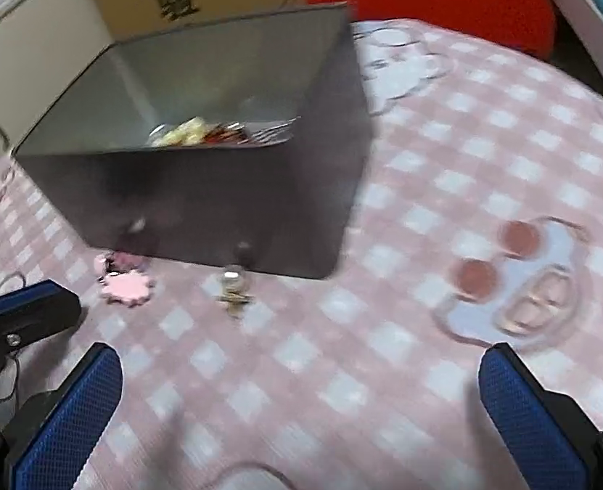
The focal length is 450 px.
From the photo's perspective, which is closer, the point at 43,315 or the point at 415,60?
the point at 43,315

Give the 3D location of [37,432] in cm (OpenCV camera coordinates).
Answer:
(-5.2, 3.7, 7.1)

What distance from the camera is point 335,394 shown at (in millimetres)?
143

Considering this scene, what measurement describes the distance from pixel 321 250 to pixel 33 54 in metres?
0.957

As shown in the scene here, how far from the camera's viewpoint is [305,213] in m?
0.144

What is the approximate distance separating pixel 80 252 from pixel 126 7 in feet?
3.228

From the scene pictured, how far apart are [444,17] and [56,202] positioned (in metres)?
1.308

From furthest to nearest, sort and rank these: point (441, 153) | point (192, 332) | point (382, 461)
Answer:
point (441, 153)
point (192, 332)
point (382, 461)

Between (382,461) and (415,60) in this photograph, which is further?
(415,60)

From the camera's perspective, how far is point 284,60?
201mm

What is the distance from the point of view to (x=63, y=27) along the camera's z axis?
0.858 m

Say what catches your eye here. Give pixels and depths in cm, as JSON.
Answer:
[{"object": "red stool", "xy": [446, 4], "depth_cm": 114.0}, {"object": "box", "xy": [228, 186], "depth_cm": 13.9}]

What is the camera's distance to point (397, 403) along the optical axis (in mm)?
135

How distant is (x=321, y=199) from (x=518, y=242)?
0.256 ft

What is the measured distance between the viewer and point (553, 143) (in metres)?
0.180

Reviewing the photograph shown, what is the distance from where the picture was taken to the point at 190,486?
133mm

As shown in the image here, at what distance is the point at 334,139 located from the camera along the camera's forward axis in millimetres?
153

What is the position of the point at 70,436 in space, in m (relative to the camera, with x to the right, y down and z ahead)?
(-0.049, 0.042, 0.081)
